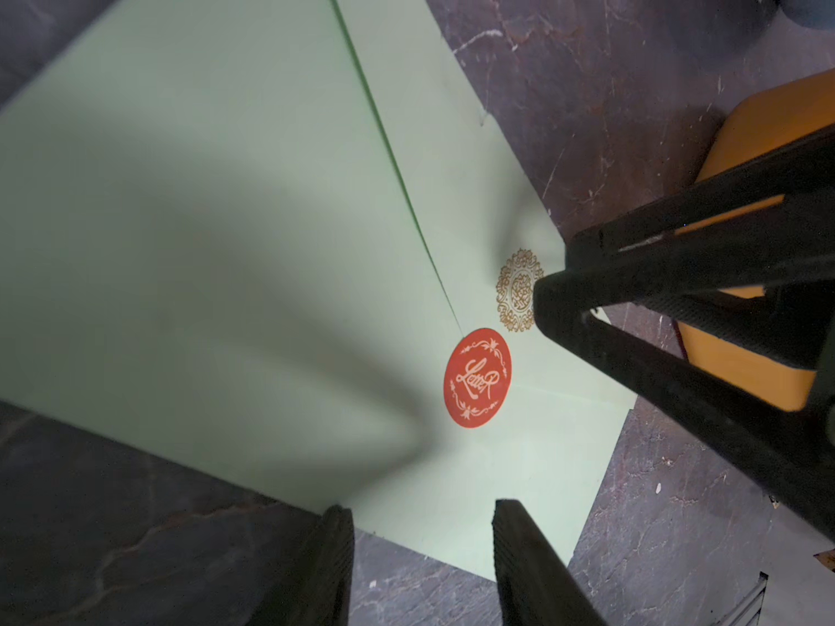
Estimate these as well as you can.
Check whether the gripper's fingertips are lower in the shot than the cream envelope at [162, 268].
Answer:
yes
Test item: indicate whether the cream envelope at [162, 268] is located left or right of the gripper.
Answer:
left
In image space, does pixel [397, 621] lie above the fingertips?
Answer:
no
